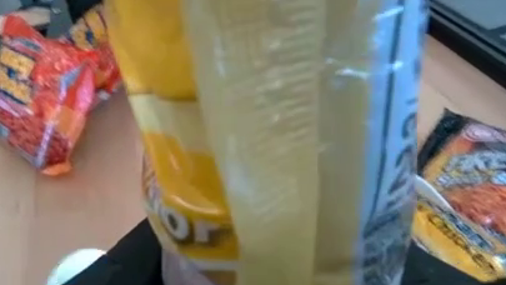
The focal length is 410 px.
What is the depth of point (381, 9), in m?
0.05
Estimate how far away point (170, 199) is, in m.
0.06
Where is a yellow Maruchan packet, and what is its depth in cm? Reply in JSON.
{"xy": [265, 21], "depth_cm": 4.8}
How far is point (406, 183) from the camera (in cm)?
5.9
